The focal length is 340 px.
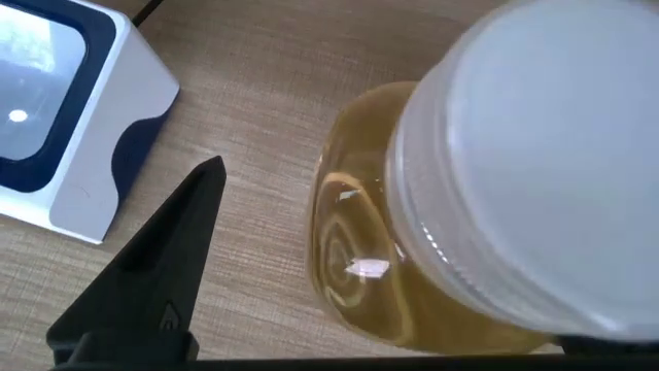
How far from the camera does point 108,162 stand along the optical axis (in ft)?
0.548

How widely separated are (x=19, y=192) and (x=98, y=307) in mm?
106

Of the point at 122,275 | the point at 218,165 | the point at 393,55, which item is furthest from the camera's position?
the point at 393,55

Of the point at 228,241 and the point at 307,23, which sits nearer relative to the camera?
the point at 228,241

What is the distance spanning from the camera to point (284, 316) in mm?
178

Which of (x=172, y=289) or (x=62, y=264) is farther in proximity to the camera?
(x=62, y=264)

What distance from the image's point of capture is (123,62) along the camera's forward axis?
0.153m

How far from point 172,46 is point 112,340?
208 mm

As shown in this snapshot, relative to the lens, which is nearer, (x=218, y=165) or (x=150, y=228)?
(x=150, y=228)

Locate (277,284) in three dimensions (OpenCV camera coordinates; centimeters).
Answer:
(-2.8, 5.5, 18.2)

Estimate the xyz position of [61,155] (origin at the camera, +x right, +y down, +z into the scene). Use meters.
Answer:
(-0.114, -0.012, 0.142)

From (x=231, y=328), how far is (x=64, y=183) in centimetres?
10.3

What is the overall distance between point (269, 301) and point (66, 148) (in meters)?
0.118

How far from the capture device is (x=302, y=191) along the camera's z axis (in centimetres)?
19.8

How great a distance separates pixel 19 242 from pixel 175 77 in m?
0.125

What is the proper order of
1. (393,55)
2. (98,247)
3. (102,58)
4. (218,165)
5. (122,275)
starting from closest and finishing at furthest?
1. (122,275)
2. (218,165)
3. (102,58)
4. (98,247)
5. (393,55)

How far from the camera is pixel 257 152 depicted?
0.668ft

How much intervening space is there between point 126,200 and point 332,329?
13.5 centimetres

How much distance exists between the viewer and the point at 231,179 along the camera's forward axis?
198 millimetres

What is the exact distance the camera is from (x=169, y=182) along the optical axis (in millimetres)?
194

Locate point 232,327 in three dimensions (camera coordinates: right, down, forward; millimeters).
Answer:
(-50, 75, 175)

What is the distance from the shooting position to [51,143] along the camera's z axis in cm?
14.1

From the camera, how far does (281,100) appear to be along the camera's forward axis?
215 mm
